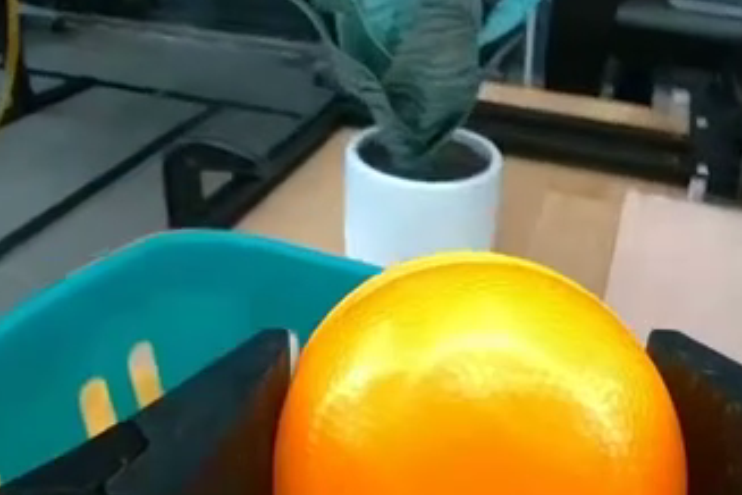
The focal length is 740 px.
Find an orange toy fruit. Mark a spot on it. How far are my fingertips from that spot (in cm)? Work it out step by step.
Where the fingertips would meet: at (474, 365), depth ≈ 11.0 cm
Orange toy fruit: at (482, 464), depth ≈ 7.6 cm
Ahead = object depth - fingertip depth = 7.6 - 11.0 = -3.4 cm
Right of the fingertips ≈ -0.2 cm
Down from the fingertips ≈ 0.5 cm
Straight-line distance = √(ahead² + right² + down²) = √((-3.4)² + (-0.2)² + 0.5²) = 3.4 cm
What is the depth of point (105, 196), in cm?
224.8
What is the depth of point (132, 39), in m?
3.471
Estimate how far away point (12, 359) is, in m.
0.250
